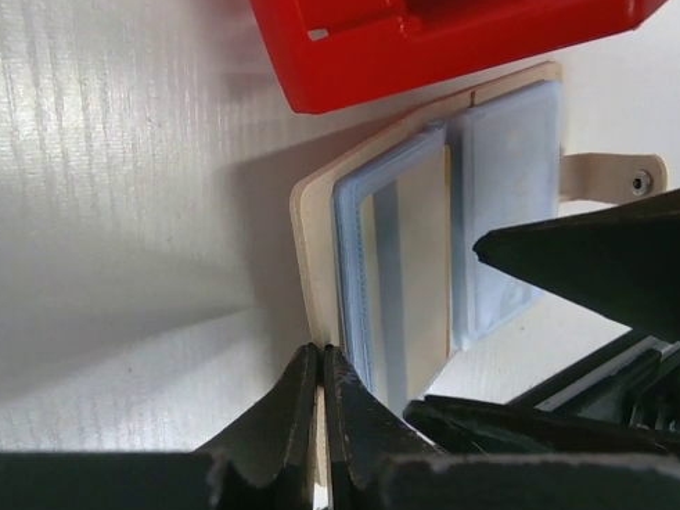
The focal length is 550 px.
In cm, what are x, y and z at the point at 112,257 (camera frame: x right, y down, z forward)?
(-5.4, 0.1, 12.6)

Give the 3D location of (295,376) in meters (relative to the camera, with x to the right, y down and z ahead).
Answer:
(-0.010, 0.026, 0.114)

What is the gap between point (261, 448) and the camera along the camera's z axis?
7.6 centimetres

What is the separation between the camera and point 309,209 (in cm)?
13.4

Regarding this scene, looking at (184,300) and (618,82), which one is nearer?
(184,300)

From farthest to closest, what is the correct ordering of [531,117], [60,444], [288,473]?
[531,117] → [60,444] → [288,473]

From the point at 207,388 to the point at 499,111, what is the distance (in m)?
0.138

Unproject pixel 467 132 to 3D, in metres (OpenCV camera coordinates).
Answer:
(0.043, -0.041, 0.189)

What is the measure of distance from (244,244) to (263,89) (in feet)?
0.135

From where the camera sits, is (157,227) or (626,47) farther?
(626,47)

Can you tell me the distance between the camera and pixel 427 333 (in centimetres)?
19.7

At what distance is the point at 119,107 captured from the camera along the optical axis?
0.120m

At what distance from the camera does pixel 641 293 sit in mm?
173

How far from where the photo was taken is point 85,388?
0.424 ft

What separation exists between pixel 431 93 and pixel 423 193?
0.034m

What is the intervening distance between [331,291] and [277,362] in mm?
38

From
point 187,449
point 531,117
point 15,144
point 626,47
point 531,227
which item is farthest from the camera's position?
point 626,47

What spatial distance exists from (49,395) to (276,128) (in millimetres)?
88

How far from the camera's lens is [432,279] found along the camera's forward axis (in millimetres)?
193

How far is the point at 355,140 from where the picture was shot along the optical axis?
0.169m

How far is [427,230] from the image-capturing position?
0.184 meters

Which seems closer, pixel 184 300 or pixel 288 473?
pixel 288 473

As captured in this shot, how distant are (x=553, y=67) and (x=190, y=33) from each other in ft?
0.506
